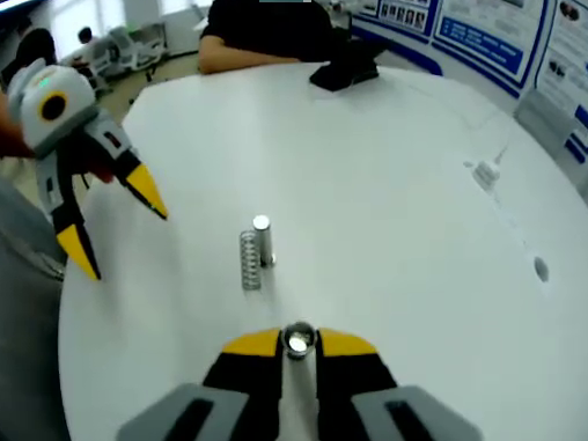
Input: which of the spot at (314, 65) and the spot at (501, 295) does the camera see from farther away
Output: the spot at (314, 65)
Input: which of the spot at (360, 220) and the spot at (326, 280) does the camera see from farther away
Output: the spot at (360, 220)
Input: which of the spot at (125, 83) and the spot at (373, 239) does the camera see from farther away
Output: the spot at (125, 83)
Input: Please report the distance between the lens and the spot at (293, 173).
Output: ~11.3 inches
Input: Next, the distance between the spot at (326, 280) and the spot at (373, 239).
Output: ~2.6 inches
